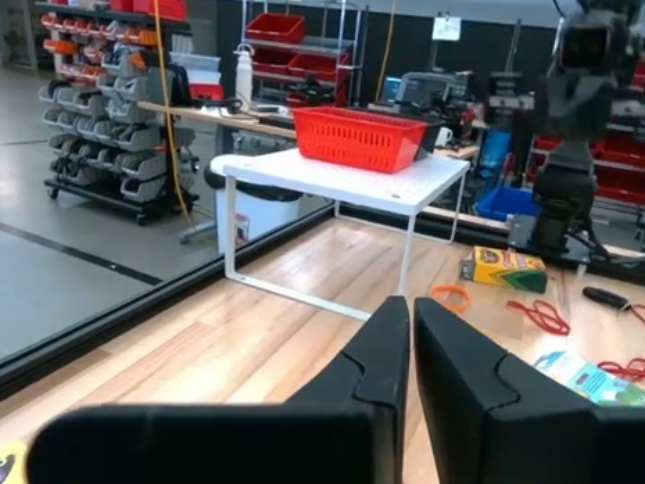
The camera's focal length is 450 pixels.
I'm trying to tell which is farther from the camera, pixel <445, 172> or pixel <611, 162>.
pixel <611, 162>
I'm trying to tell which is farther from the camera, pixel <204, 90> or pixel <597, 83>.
pixel <204, 90>
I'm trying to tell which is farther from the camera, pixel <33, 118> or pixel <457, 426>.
pixel <33, 118>
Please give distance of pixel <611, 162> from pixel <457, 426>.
3.941m
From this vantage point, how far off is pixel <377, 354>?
0.074m
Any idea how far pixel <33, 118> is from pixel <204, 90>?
3.061m
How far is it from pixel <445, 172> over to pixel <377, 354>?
0.543m
